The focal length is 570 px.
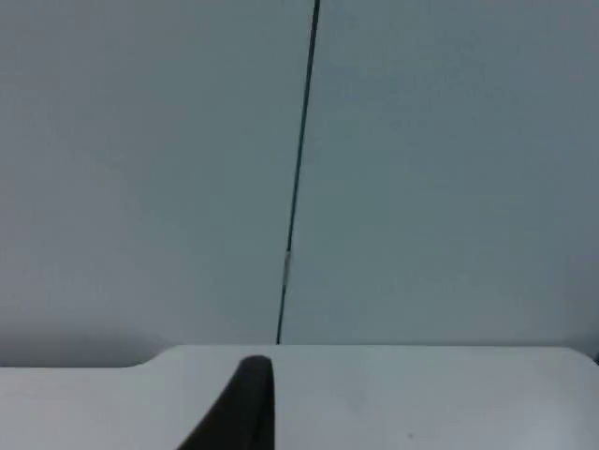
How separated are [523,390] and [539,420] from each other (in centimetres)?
3.7

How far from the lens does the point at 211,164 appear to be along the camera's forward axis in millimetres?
459

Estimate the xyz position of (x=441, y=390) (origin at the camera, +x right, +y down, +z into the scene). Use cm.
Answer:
(15.4, 16.0, 61.7)

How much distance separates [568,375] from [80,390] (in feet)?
1.73

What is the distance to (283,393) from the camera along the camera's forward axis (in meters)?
0.59

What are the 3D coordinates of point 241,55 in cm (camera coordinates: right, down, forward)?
(-4.0, -12.8, 39.6)

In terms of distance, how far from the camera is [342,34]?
391mm

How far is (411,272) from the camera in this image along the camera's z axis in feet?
1.87

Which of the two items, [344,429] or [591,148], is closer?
[591,148]

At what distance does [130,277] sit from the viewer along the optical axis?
545 mm

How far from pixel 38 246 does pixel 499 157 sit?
405 mm

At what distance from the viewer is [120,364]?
2.112ft

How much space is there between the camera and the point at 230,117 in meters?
0.43

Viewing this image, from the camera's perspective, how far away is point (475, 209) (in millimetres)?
518

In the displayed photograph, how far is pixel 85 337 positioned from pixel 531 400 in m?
0.48

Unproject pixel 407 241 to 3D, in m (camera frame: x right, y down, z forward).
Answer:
(0.103, 0.000, 0.539)

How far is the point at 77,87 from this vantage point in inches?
15.90

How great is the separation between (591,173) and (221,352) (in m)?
0.40

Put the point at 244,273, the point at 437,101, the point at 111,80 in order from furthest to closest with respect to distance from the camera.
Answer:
the point at 244,273, the point at 437,101, the point at 111,80

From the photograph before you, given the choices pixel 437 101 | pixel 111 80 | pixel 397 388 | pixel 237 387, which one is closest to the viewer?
pixel 237 387

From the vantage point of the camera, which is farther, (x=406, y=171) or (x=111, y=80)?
(x=406, y=171)

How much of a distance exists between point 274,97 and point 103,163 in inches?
5.75

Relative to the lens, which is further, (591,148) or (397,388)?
(397,388)
